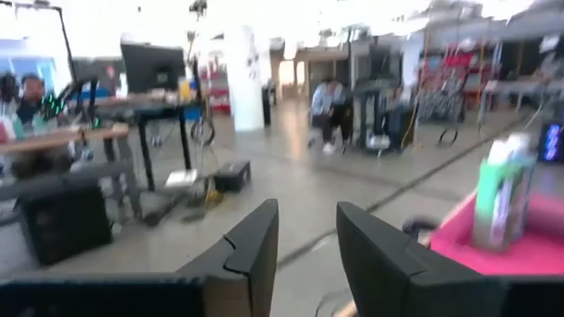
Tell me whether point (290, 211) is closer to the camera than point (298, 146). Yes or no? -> Yes.
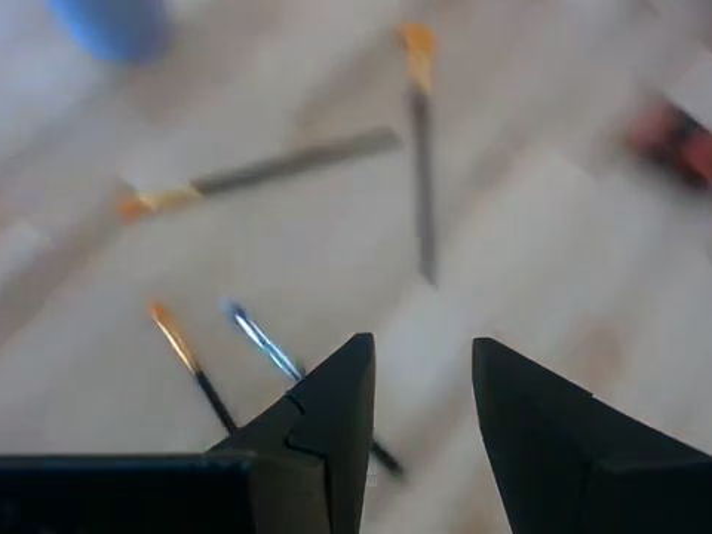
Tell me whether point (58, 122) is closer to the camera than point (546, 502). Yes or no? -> No.
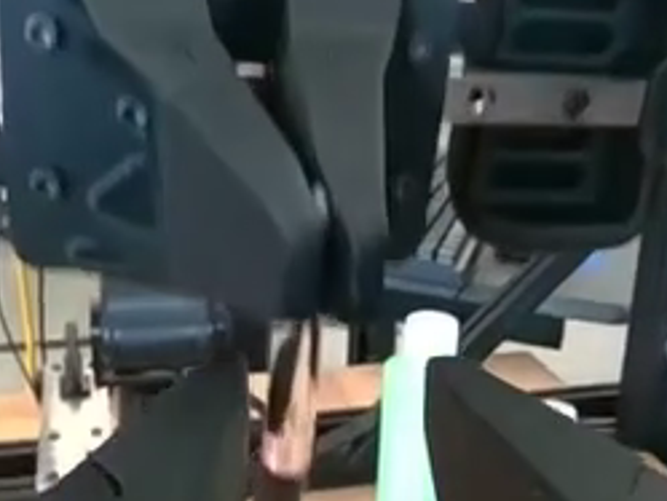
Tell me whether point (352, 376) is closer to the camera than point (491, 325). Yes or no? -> No.
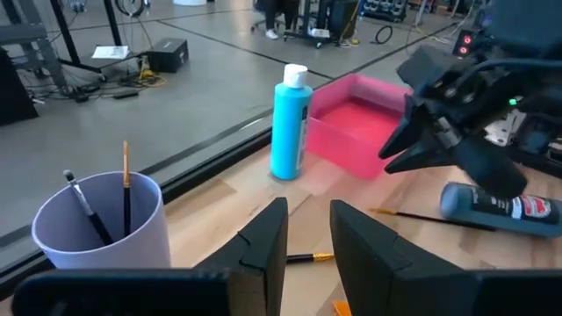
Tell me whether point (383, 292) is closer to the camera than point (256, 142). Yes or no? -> Yes.
